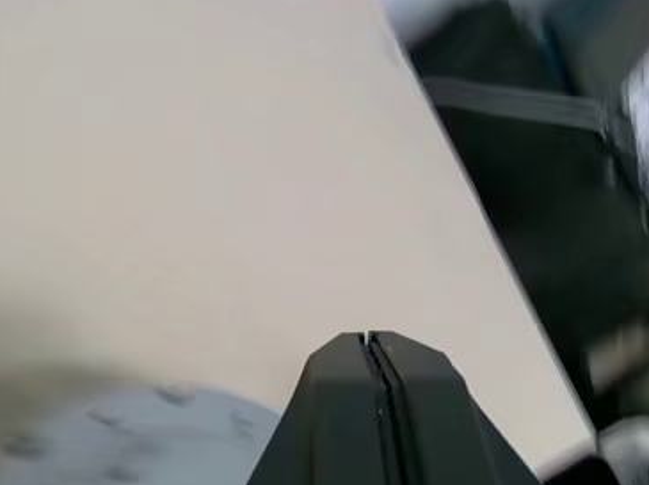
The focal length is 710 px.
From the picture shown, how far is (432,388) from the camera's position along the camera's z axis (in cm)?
7.4

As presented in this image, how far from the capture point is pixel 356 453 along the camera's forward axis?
2.55 inches

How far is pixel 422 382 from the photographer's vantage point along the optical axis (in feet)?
0.24

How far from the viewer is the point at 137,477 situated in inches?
5.29

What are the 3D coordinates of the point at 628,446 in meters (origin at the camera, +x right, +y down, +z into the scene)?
(0.095, 0.064, 0.217)

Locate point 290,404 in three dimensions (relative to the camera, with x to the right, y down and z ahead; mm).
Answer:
(-4, 18, 77)

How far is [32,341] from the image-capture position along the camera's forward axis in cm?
17.8

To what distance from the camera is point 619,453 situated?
21.5cm

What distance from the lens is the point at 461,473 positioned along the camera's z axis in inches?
2.48

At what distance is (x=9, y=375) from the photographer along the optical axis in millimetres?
167

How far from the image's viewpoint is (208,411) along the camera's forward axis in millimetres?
159

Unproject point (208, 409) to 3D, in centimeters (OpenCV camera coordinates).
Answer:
(-2.7, 3.9, 15.9)
